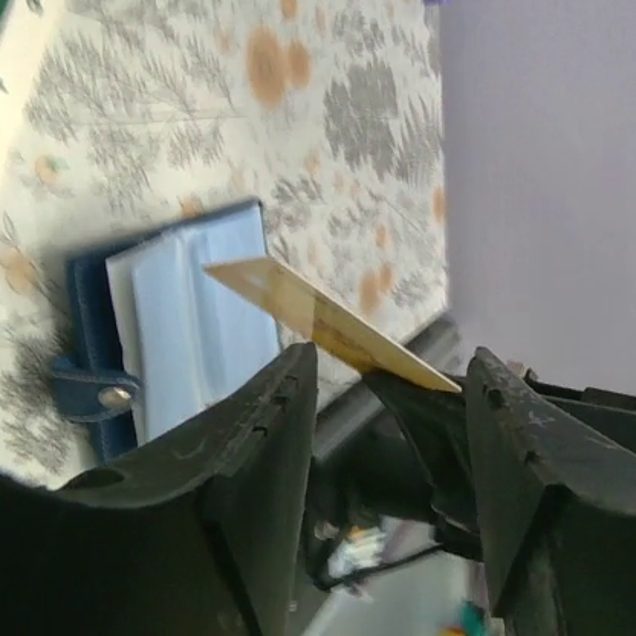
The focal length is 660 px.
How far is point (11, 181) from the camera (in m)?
0.243
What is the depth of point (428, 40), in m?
0.692
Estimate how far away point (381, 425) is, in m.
0.550
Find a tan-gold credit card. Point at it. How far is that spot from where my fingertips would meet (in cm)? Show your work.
Where the fingertips would meet: at (387, 359), depth ~ 14.9 cm
Tan-gold credit card: at (257, 277), depth ~ 21.1 cm
Ahead = object depth - fingertip depth = 21.1 - 14.9 = 6.2 cm
Right of the fingertips ~ -4.3 cm
Down from the fingertips ~ -1.8 cm
Distance = sqrt(ahead**2 + right**2 + down**2) = sqrt(6.2**2 + (-4.3)**2 + (-1.8)**2) = 7.8 cm
